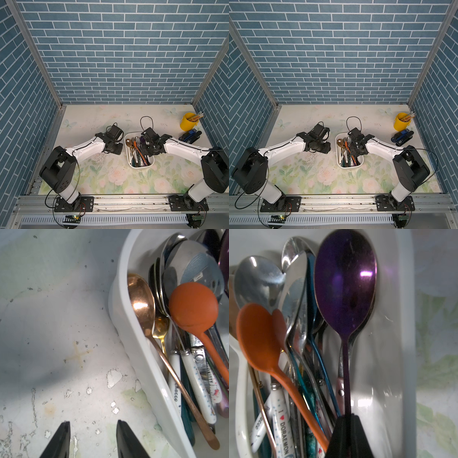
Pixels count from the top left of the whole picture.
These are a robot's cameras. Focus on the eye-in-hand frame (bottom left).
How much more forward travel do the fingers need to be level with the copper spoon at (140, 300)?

6.3 cm.

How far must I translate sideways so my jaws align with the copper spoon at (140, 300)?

Right by 4.1 cm.

